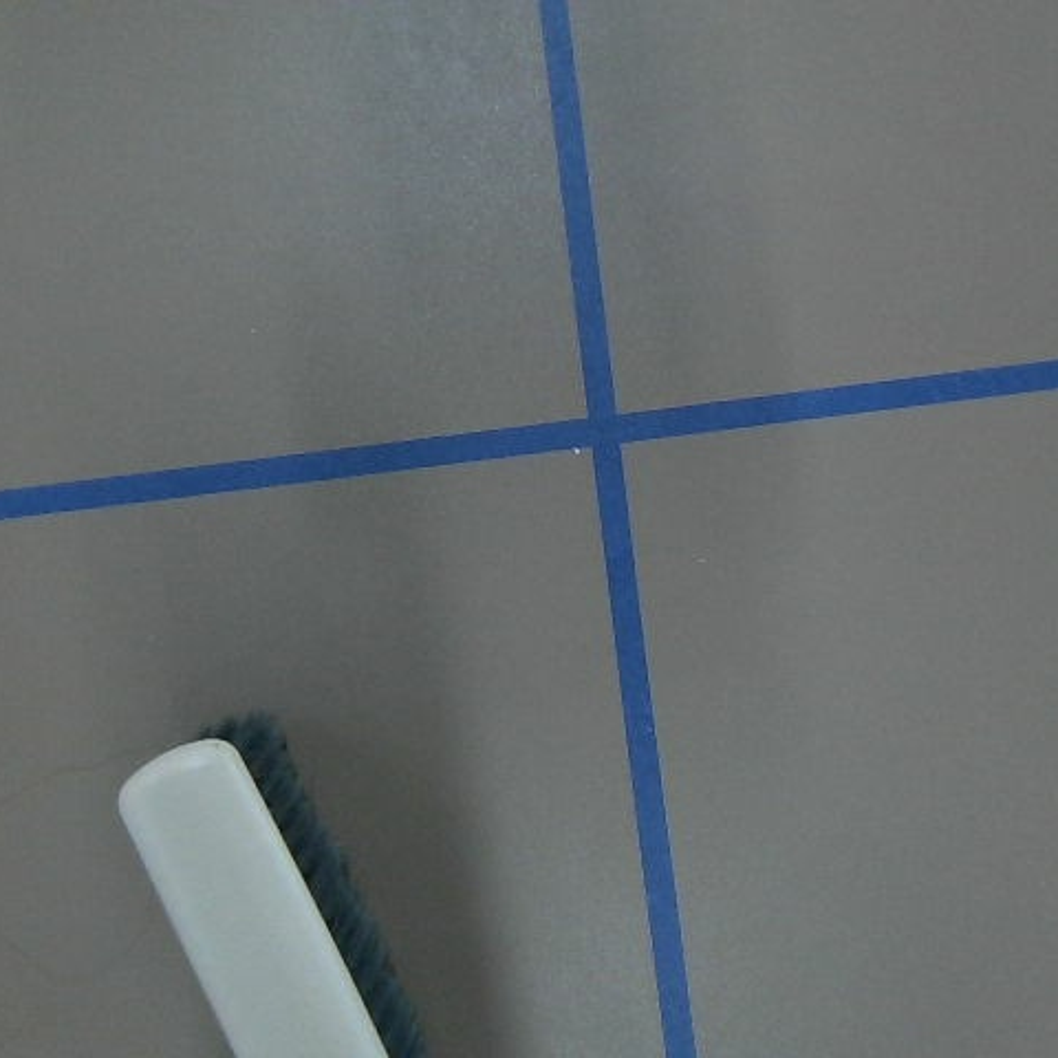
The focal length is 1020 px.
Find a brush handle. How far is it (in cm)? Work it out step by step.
Position in the image: (239, 904)
Edges: (184, 949), (307, 890)
Apparent size = √((307 − 184)² + (949 − 890)²) = 136 px
True size ≈ 3.8 cm
Depth = focal length × true size ÷ apparent size = 1020 × 3.8 ÷ 136 = 28.5 cm
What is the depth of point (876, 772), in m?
0.34
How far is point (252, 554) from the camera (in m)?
0.34
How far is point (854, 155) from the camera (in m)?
0.35
